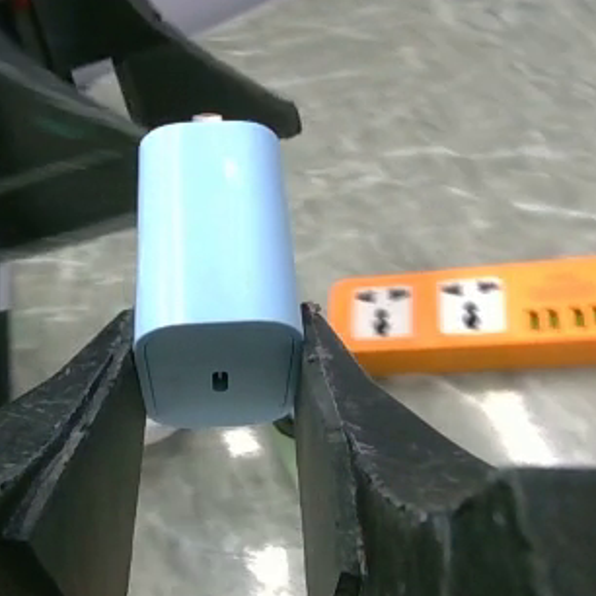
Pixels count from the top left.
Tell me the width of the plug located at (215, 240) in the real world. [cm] 2.6
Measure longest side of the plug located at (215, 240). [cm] 5.7
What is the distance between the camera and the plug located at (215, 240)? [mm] 125
